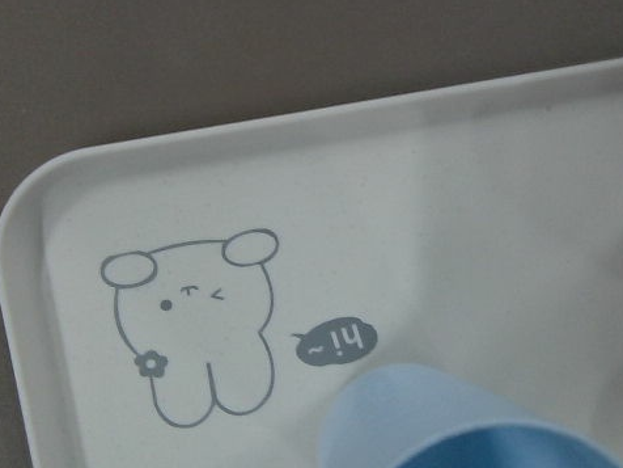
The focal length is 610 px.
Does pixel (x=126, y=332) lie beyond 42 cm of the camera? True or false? False.
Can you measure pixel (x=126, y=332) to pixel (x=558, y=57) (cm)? Approx. 17.5 cm.
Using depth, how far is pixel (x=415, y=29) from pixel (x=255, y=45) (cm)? Approx. 5.5 cm.
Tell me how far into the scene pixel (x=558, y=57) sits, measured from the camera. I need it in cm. Approx. 21.3 cm.
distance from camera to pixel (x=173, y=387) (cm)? Approx. 20.6 cm.
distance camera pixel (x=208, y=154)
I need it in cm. Approx. 19.9 cm.
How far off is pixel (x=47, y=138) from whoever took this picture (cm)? Approx. 19.5 cm.
